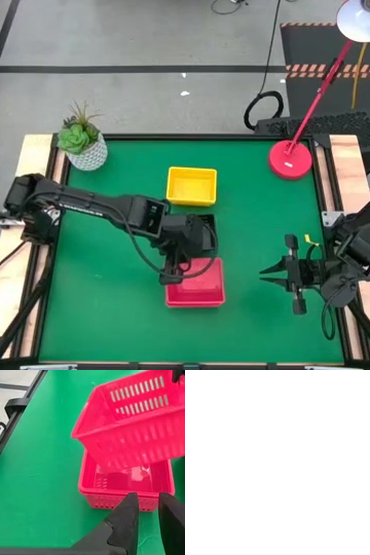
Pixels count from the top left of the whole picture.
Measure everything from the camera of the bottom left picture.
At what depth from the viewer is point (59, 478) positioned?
34.8 centimetres

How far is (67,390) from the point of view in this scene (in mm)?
504

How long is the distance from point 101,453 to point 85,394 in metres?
0.312

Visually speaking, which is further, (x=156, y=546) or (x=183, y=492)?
(x=183, y=492)

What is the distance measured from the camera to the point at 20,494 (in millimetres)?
332

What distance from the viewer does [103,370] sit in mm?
565

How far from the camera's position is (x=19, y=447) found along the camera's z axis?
392mm

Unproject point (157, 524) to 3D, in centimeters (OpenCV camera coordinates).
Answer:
(8.7, 8.4, 29.7)

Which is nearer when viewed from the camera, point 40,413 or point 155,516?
point 155,516

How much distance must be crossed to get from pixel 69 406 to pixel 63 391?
0.188 feet

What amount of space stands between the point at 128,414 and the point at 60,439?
0.486ft

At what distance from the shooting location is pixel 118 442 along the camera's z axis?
20.6cm

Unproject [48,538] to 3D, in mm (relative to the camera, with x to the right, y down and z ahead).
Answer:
(-53, 93, 288)

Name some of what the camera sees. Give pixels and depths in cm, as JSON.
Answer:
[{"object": "red basket", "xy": [125, 483], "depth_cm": 33.3}]

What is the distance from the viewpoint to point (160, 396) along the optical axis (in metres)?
0.269

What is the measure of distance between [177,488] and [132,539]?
0.292 m

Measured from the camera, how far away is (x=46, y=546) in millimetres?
281

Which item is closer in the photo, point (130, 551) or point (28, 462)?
point (130, 551)
